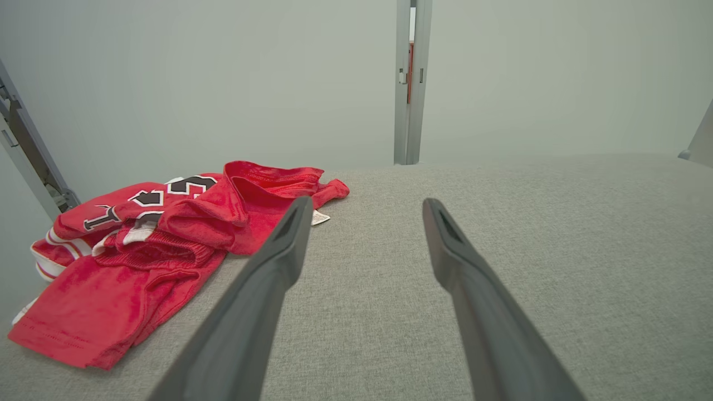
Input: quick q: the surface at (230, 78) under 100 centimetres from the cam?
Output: Yes
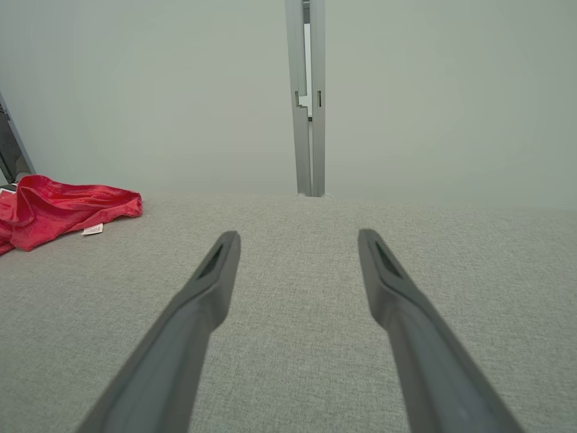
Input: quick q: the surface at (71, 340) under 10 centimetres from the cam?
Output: No
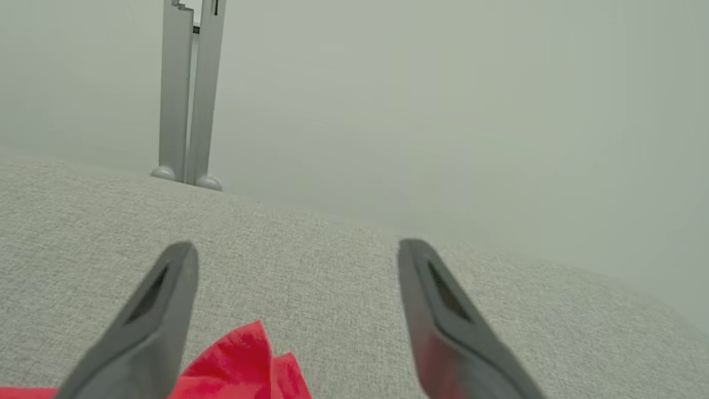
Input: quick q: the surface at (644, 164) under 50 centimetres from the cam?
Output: No
